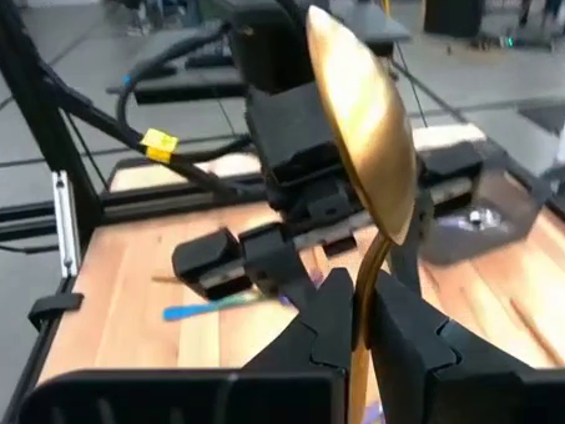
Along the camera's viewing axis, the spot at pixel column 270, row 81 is 0.24 m out.
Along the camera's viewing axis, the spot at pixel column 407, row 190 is 0.08 m out.
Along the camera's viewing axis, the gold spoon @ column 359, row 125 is 0.07 m out.
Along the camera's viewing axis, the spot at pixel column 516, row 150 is 2.33 m out.
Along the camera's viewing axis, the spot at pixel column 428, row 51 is 3.98 m out.
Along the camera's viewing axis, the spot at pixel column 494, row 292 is 0.49 m out.
